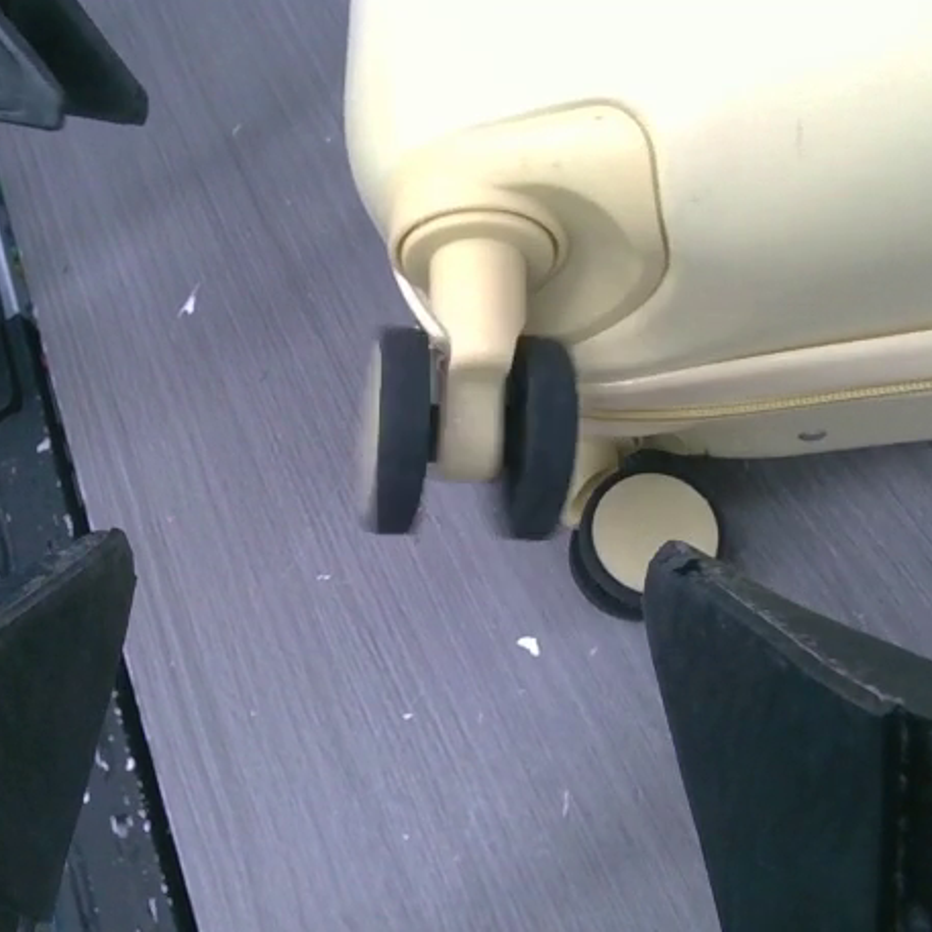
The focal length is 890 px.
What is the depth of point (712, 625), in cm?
11.8
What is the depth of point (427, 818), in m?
0.372
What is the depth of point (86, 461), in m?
0.503
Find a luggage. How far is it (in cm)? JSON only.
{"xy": [810, 202], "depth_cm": 19.3}
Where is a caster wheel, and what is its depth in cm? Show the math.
Location: (649, 508)
Edges: (578, 586), (696, 485)
Apparent size = √((696 − 578)² + (586 − 485)²) = 155 px
Real size ≈ 5.9 cm
Distance = focal length × real size / apparent size = 890 × 5.9 / 155 = 33.9 cm
